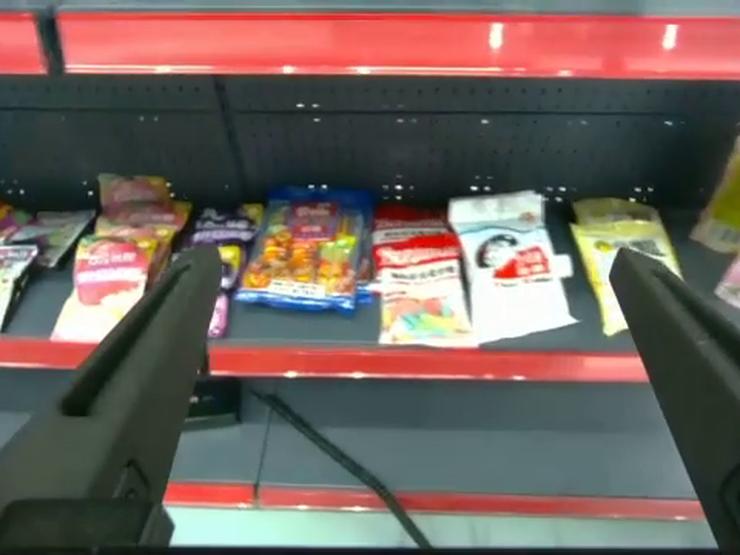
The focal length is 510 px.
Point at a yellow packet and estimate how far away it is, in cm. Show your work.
Pixel: (595, 210)
Endpoints: (574, 211), (656, 209)
Span in pixels = √((656 - 574)² + (211 - 209)²) = 82 px
Real span ≈ 13.1 cm
Distance from the camera = focal length · real span / span in pixels = 510 · 13.1 / 82 = 81.5 cm
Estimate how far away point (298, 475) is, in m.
0.913
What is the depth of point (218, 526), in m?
0.937
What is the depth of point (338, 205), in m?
0.771
